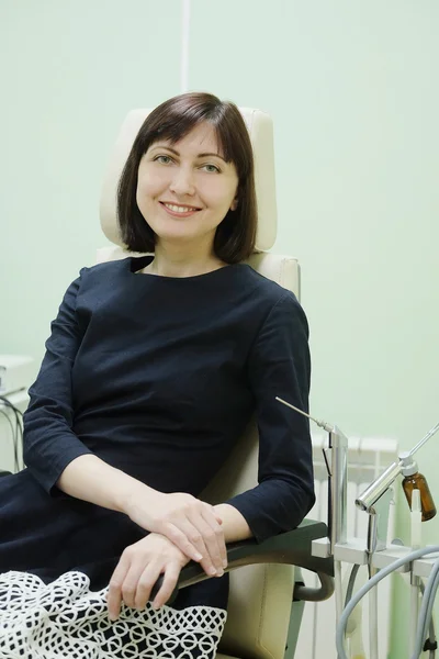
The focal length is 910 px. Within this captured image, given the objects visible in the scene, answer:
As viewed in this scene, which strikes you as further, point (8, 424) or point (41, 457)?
point (8, 424)

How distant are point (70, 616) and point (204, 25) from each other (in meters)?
1.62

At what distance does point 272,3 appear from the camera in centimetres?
226

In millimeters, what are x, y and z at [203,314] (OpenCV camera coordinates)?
(-26, -24, 1480)

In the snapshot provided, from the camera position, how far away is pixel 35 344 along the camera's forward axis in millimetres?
2543

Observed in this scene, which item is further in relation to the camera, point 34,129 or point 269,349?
point 34,129

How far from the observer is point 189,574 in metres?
1.20

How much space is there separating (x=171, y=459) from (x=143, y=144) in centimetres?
53

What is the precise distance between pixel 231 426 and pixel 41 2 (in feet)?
5.01

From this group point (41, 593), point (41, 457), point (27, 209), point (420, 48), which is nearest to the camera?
point (41, 593)

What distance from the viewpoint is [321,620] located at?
7.37 feet

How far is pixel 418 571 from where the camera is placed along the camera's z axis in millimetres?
1227

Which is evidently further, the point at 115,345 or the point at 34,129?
the point at 34,129

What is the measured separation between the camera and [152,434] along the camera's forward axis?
1.45 m

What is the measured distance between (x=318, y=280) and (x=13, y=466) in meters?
0.91

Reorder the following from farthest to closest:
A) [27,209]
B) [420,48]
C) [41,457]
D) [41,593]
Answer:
[27,209], [420,48], [41,457], [41,593]

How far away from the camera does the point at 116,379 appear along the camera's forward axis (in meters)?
1.49

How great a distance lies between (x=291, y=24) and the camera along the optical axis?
2242 mm

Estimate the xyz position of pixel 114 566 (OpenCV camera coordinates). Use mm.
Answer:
(-151, 340, 1303)

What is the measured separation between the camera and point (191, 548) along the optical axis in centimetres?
122

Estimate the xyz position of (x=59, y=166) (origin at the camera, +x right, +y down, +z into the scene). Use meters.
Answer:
(-0.44, -0.45, 2.49)

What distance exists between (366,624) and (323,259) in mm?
889

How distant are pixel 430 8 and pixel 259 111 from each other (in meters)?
0.78
